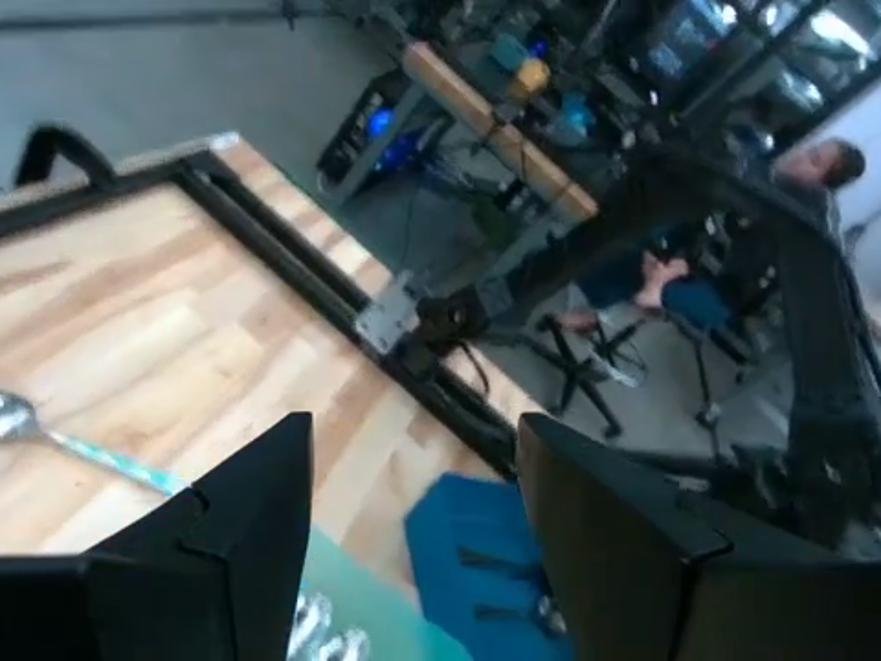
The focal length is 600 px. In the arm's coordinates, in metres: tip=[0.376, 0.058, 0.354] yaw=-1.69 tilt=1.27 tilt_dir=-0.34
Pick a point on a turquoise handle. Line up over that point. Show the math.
Turquoise handle: pixel (118, 461)
Where the gripper would land: below the image
Gap right in the image ≈ -0.003 m
Gap up in the image ≈ 0.207 m
Image right, in the arm's axes = (cos(yaw), sin(yaw)) = (cos(-1.69), sin(-1.69)) = (-0.119, -0.993)
Image up, in the arm's axes = (-sin(yaw), cos(yaw)) = (0.993, -0.119)
Move = gap right * image right + gap up * image up = -0.003 * (-0.119, -0.993) + 0.207 * (0.993, -0.119) = (0.206, -0.022) m
New position = tip + move = (0.376, 0.058) + (0.206, -0.022) = (0.582, 0.036) m
Length of the move = sqrt(0.206^2 + (-0.022)^2) = 0.207 m
Lined up already (within 0.02 m)? 0.207 >= 0.02, so no
